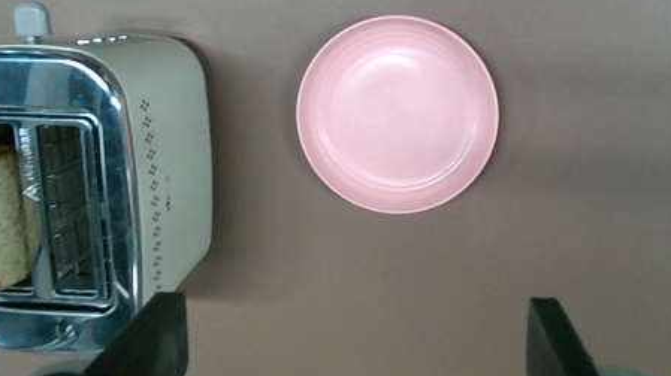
Between the toaster and the image centre, which has the smaller pixel x-coordinate, the centre or the object? Answer: The object.
Suppose the picture were reflected as in a mirror. Where would the gripper sit relative to the toaster, right or left? Answer: Left.
